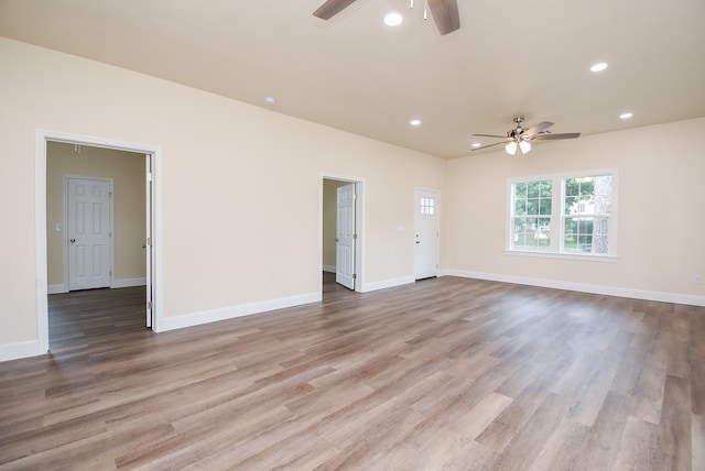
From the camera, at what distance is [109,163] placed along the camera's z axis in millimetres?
6316

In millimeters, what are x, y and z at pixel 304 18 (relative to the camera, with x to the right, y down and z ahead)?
(-390, -1771, 2625)

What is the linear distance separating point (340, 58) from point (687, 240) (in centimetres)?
605

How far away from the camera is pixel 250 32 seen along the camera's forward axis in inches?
111

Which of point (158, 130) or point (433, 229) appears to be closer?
point (158, 130)

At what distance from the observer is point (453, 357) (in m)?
3.12

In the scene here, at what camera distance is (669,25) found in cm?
266

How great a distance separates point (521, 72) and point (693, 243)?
14.2 feet

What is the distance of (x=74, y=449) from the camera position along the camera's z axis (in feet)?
5.96

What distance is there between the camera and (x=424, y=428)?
2.04 m

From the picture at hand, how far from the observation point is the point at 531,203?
680 cm

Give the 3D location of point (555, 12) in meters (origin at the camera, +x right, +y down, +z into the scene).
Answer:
(1.58, -1.74, 2.51)

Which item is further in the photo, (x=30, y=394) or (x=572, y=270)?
(x=572, y=270)

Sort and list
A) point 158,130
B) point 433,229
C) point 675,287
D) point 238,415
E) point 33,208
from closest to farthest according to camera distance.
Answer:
1. point 238,415
2. point 33,208
3. point 158,130
4. point 675,287
5. point 433,229

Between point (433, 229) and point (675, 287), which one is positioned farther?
point (433, 229)

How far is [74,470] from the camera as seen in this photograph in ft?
5.44

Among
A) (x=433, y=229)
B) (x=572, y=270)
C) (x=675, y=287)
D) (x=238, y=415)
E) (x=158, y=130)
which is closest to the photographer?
(x=238, y=415)

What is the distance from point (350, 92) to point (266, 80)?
3.36ft

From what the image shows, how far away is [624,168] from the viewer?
5.62 meters

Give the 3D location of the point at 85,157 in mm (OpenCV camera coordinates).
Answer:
(-4987, -1450, 6020)

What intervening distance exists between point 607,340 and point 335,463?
11.3 feet

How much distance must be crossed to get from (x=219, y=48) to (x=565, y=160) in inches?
245

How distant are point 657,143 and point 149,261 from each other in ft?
25.7
